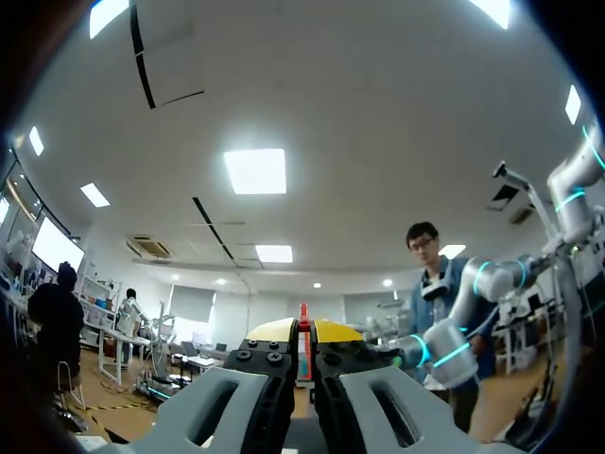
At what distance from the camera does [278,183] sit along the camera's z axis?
6.630 feet

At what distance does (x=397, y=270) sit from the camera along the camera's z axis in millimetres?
4044

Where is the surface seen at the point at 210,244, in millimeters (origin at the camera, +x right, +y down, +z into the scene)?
(-1656, 183, 3154)

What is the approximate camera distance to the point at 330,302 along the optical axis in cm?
474.8

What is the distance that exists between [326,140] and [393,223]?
1.660 metres

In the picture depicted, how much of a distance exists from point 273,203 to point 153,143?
157.3 centimetres

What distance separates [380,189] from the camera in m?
2.114

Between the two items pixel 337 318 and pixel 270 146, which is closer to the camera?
pixel 270 146

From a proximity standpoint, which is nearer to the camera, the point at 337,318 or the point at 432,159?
the point at 432,159

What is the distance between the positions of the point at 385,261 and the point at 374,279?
0.630 meters

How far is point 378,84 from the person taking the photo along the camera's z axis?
3.652 ft

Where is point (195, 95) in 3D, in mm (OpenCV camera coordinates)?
(-893, -1109, 1125)

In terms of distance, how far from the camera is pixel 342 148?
5.488 ft

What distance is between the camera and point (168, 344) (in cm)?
206.0

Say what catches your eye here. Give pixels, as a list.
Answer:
- red tape (303,346)

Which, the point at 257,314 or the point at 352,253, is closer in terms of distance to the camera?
the point at 352,253

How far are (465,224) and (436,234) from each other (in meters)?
2.768

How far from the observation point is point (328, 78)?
1109mm
